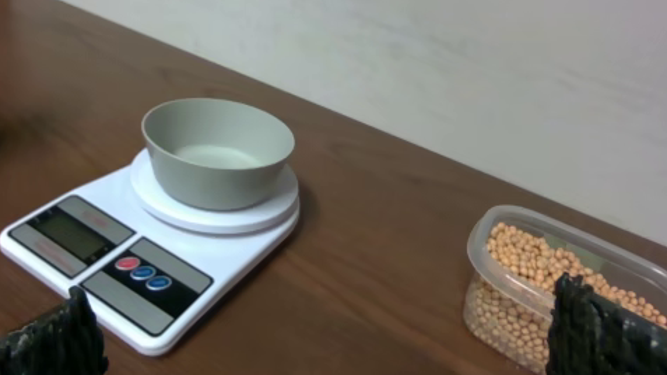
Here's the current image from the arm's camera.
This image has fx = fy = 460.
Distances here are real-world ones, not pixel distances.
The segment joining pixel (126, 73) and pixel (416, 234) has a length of 46.3 cm.
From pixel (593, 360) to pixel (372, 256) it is 32.9 cm.
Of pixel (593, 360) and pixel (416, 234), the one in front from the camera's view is pixel (593, 360).
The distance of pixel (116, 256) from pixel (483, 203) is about 39.4 cm.
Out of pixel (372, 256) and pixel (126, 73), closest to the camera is pixel (372, 256).
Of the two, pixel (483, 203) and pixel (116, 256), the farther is pixel (483, 203).
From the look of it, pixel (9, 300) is 28.4 cm from the camera.
